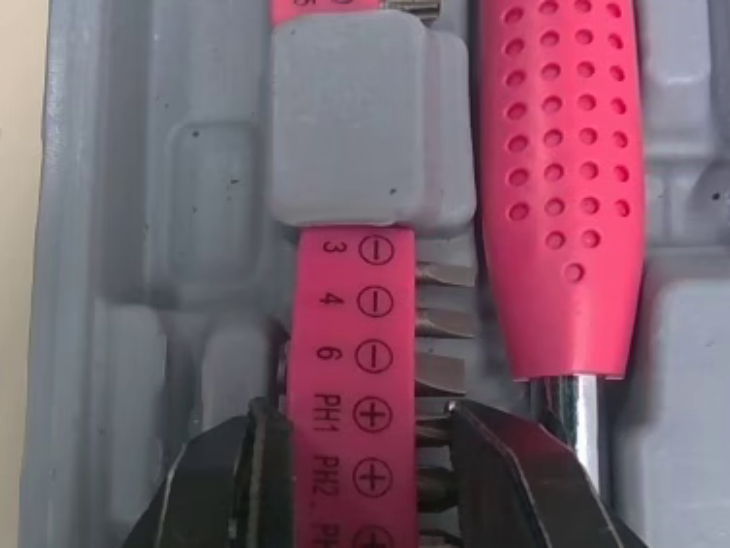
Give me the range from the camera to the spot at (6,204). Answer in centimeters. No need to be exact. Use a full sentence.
In this image, the depth of the spot at (6,204) is roughly 12 cm.
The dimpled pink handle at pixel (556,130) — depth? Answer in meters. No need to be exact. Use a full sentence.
Seen from the camera, the dimpled pink handle at pixel (556,130) lies at a depth of 0.10 m.
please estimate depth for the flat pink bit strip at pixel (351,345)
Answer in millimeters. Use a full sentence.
The flat pink bit strip at pixel (351,345) appears at a camera distance of 97 mm.
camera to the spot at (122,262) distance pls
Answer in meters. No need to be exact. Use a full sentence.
Seen from the camera, the spot at (122,262) lies at a depth of 0.11 m.
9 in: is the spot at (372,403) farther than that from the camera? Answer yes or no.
No.
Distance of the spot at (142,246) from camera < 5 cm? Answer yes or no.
No.
